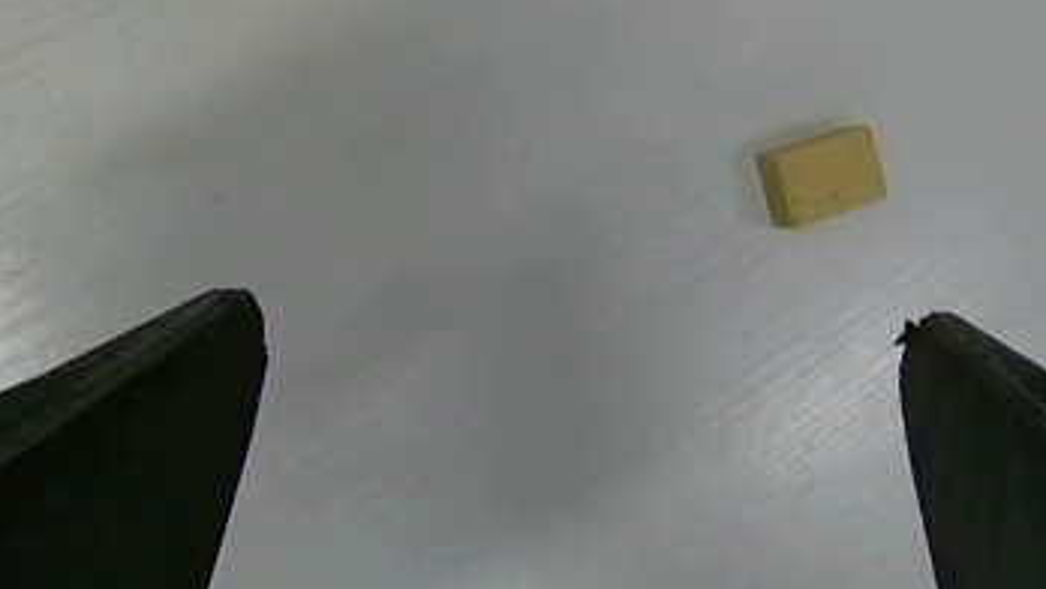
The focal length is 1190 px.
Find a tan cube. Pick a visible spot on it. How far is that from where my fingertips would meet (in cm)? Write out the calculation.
Where the fingertips would meet: at (574, 329), depth ~ 14.9 cm
Tan cube: at (819, 178), depth ~ 33.2 cm
Ahead = object depth - fingertip depth = 33.2 - 14.9 = 18.3 cm
Right of the fingertips ~ 6.1 cm
Down from the fingertips ~ -2.2 cm
Straight-line distance = sqrt(ahead**2 + right**2 + down**2) = sqrt(18.3**2 + 6.1**2 + (-2.2)**2) = 19.4 cm
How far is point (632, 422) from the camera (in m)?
0.322
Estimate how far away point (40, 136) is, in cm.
27.0
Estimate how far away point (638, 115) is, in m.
0.324
